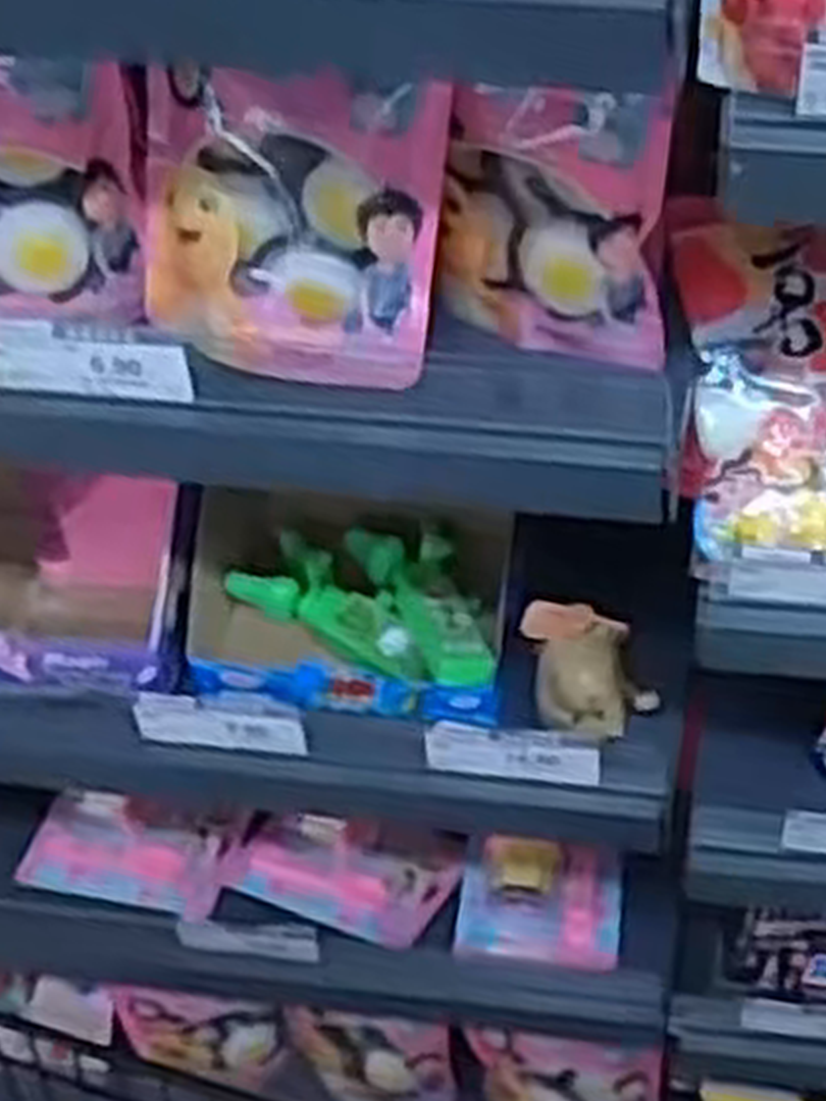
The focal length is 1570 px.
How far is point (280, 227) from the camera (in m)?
0.71
